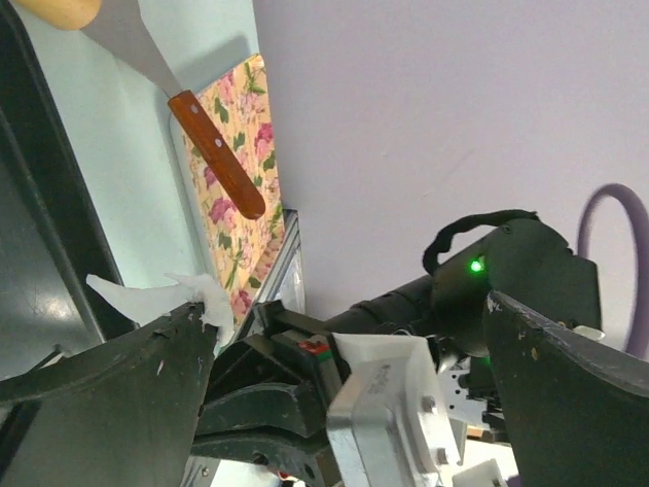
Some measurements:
The spot at 281,463 and the spot at 384,15: which is further from the camera? Use a full sentence.
Ranking the spot at 281,463 and the spot at 384,15 by depth, the farther comes out as the spot at 384,15.
Give a pixel on a wooden-handled scraper, and its distance along the optical axis in centimeters.
217,161, 36.3 cm
The spot at 111,417 nearer to the lens than the spot at 474,380? Yes or no?
yes
If I'm looking through this camera, how far away is the floral cloth? Use a full sentence.
From where the picture was taken, the floral cloth is about 54.9 cm away.
